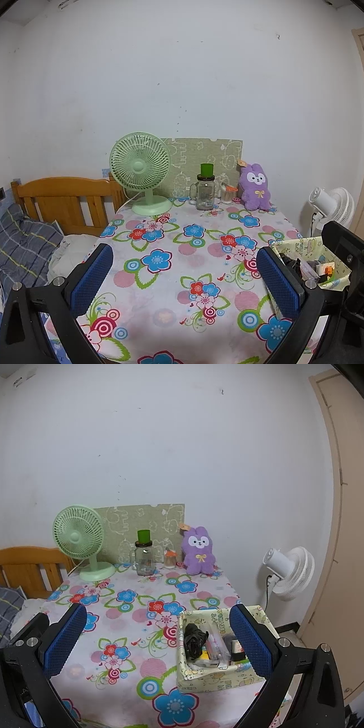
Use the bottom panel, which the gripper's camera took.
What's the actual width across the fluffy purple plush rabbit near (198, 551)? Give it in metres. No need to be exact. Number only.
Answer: 0.13
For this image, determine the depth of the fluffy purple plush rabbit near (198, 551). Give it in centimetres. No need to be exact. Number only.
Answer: 71
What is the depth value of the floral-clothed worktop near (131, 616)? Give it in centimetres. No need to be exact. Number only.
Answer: 49
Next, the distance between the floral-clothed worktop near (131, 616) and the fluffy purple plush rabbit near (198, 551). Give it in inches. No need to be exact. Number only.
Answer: 15
